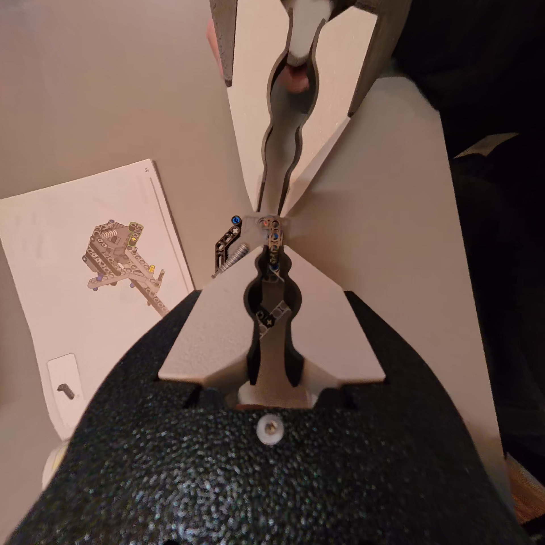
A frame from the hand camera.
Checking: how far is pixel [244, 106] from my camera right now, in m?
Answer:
Around 0.120 m.
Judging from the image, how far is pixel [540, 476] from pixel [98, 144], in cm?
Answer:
Around 67.7 cm.
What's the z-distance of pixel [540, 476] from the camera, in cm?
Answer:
Around 32.7 cm.
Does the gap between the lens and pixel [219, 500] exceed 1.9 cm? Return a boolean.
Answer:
True
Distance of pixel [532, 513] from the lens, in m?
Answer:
Around 0.594 m.
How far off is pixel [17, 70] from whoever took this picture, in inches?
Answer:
Around 7.4 in.
